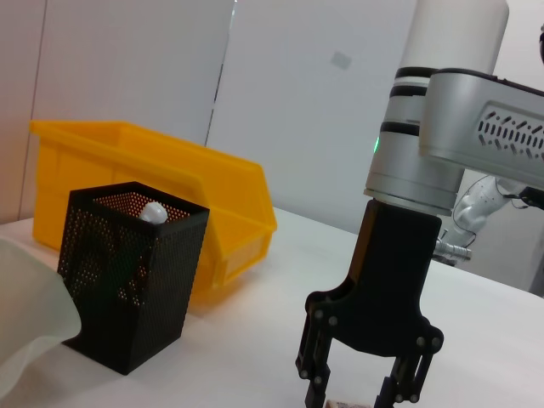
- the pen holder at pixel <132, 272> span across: 9.8 centimeters
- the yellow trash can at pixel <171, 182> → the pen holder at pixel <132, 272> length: 12.2 centimeters
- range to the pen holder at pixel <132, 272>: 33.8 centimeters
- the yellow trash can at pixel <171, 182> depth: 44.2 centimeters
